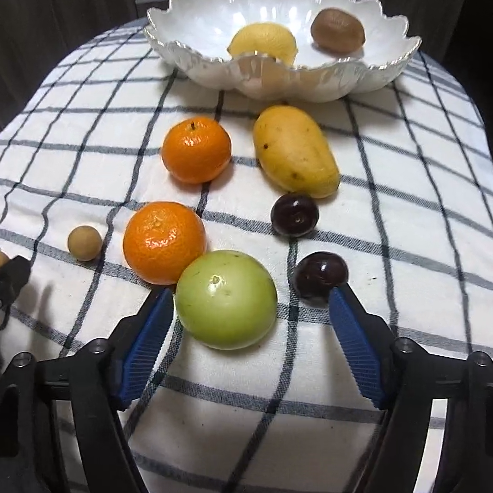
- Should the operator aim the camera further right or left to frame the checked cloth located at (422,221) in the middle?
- Right
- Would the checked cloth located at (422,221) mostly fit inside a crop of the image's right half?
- Yes
